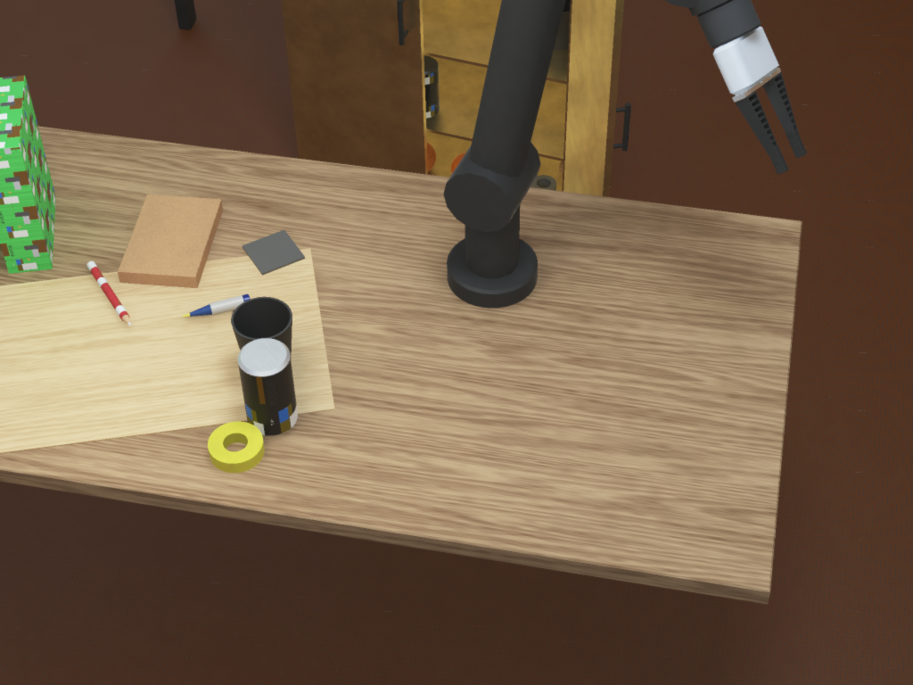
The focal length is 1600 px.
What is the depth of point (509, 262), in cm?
221.7
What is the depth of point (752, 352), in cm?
217.1
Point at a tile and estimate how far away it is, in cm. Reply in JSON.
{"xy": [273, 251], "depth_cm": 231.5}
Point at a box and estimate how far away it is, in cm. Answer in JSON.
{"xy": [170, 241], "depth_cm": 230.5}
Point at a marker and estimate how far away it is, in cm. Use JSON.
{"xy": [109, 292], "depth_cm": 225.0}
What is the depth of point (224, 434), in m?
2.056
